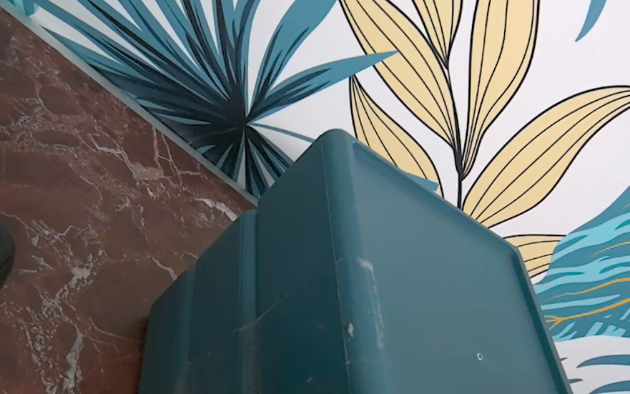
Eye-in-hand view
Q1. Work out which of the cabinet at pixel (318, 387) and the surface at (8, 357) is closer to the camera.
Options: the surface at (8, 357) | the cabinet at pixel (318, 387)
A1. the cabinet at pixel (318, 387)

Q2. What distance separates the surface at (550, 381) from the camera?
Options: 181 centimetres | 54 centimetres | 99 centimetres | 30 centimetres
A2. 30 centimetres

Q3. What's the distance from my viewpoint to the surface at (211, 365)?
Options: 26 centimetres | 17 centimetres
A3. 26 centimetres

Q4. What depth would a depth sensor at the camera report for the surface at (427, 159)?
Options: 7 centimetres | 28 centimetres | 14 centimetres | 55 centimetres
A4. 55 centimetres

